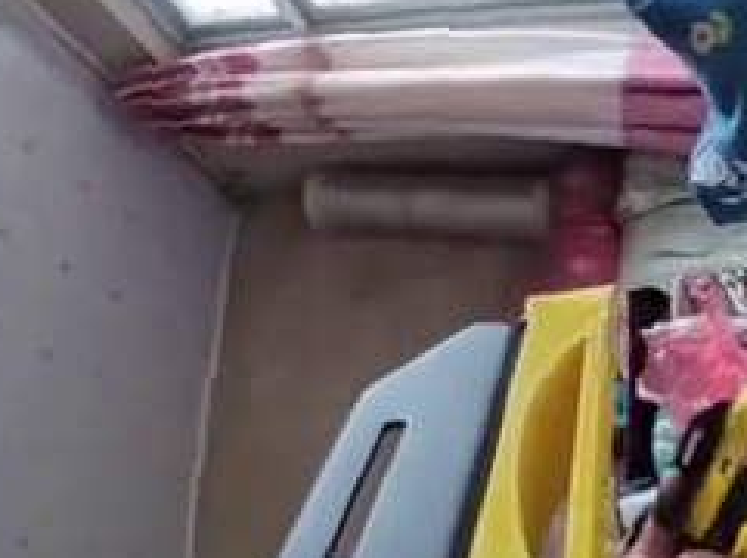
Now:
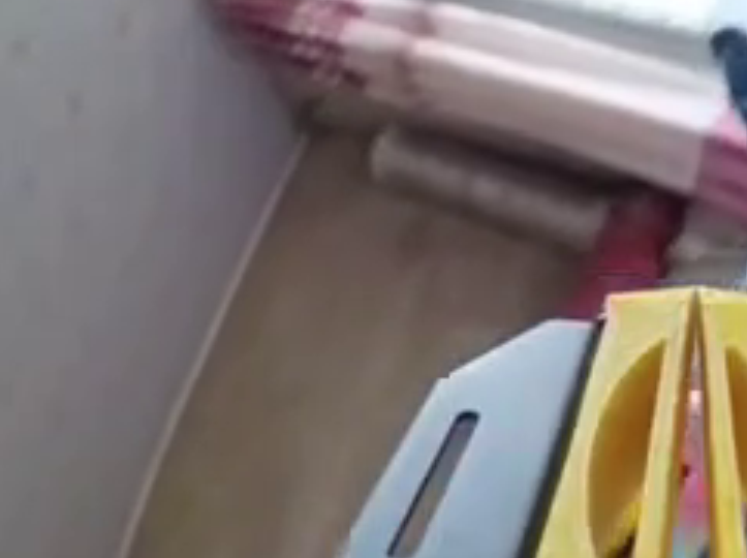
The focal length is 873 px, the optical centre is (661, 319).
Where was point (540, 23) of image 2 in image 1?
[434, 28]
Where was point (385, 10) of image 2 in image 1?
[279, 55]
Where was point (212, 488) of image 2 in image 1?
out of view
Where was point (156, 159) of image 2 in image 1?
[98, 269]
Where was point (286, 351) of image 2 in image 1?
[278, 426]
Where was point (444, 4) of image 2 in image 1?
[334, 33]
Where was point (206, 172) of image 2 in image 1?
[151, 270]
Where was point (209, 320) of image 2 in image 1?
[195, 417]
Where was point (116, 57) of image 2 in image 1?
[31, 177]
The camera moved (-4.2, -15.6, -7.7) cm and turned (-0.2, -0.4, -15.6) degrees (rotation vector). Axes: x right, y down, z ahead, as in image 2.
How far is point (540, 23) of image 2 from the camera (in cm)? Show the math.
In image 1: (434, 28)
Lens distortion: too large to triangulate
Depth by eye ≈ 309.4 cm
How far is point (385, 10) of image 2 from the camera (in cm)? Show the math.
In image 1: (279, 55)
Lens distortion: too large to triangulate
Depth by eye ≈ 298.0 cm
